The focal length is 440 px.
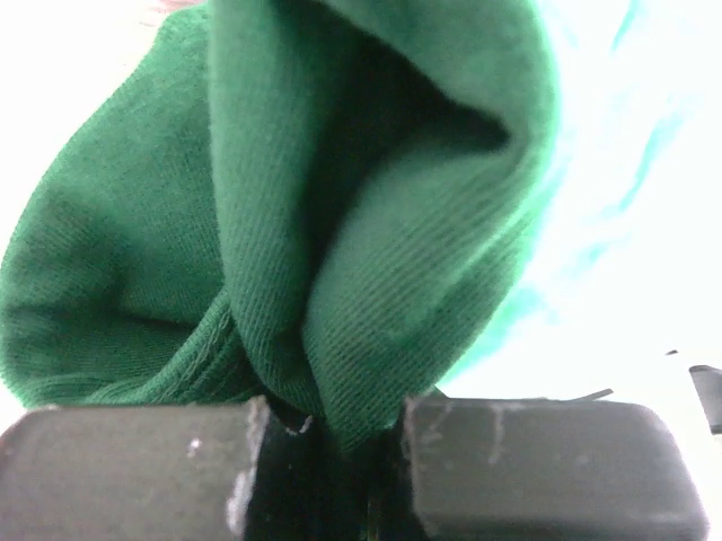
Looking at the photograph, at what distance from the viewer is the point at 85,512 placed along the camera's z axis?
29mm

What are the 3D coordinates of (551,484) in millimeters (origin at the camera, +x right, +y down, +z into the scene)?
(13, 15, 30)

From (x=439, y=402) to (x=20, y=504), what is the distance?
0.098 ft

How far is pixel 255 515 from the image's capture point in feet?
0.113

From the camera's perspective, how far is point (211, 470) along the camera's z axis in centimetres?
3.1

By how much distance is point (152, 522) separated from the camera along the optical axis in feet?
0.094

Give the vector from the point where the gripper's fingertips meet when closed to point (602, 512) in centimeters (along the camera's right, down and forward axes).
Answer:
(2.0, -0.2, -12.0)

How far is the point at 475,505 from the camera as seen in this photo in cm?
3.0

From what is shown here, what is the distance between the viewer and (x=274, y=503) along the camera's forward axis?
1.66 inches

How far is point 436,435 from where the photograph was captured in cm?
3.3

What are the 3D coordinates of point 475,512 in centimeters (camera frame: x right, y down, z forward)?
(0.8, 1.6, 2.9)

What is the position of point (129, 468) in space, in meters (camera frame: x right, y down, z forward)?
(-0.016, 0.014, 0.031)

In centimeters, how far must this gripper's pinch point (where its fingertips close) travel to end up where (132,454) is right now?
11.9

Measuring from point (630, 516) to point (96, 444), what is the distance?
38mm

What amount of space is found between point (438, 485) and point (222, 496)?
0.049ft

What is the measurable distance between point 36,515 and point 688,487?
0.145ft

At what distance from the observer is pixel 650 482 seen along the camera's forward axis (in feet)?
0.100

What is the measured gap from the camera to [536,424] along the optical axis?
0.033 m
